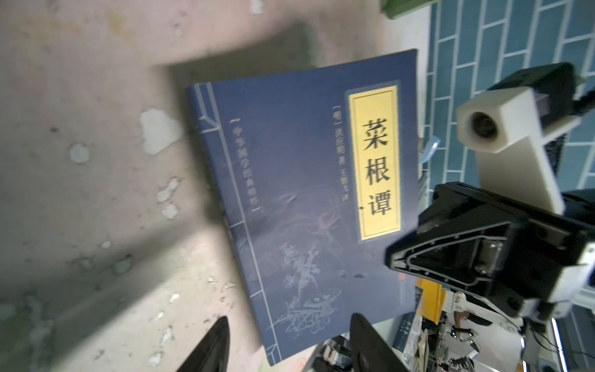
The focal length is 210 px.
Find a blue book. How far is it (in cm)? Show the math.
Position in the image: (290, 192)
Edge pixels: (301, 71), (342, 332)
Size in the image = √((342 - 301)² + (332 - 71)²) = 264 px
Actual size ≈ 16.7 cm
Depth = focal length · actual size / size in the image = 210 · 16.7 / 264 = 13.3 cm
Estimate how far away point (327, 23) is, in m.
0.19
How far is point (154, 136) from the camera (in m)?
0.10
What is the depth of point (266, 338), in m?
0.14
